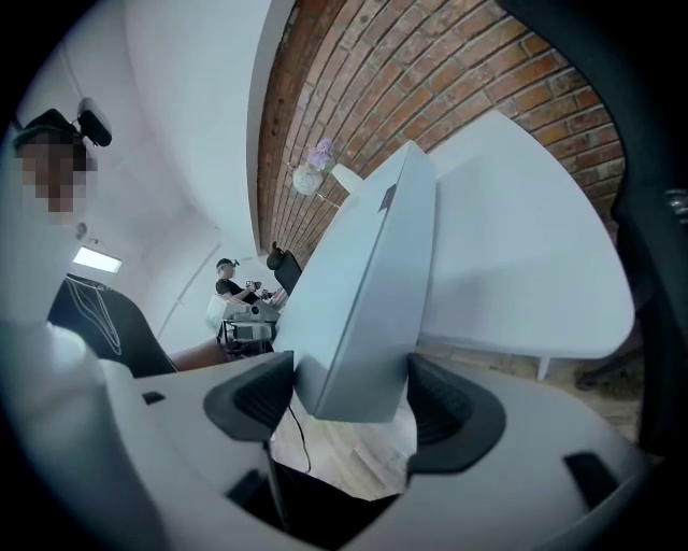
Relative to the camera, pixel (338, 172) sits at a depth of 56.7 cm.
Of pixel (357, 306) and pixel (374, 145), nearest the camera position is pixel (357, 306).
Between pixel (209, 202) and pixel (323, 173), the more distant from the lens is pixel (209, 202).
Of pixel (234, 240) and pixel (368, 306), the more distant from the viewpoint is pixel (234, 240).
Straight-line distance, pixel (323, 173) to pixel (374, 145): 25.9 cm.
